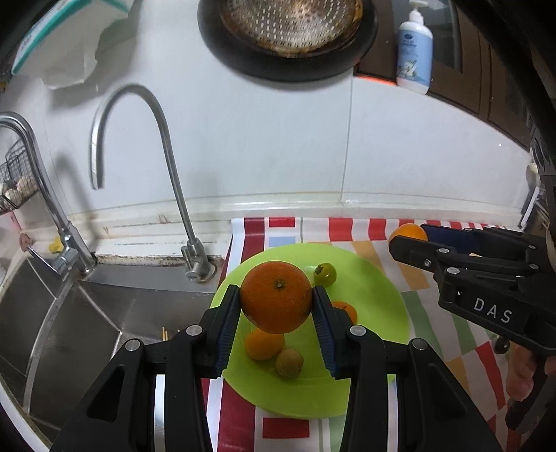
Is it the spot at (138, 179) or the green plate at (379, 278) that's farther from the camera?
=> The spot at (138, 179)
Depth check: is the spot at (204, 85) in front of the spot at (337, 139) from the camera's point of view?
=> Yes
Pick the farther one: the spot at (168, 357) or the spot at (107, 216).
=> The spot at (107, 216)
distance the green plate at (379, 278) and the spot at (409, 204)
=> 18.7 centimetres
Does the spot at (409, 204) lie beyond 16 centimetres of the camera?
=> Yes
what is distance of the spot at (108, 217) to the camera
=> 33.6 centimetres
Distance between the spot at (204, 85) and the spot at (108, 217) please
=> 31.4 centimetres
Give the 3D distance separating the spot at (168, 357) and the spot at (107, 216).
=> 42.5 centimetres
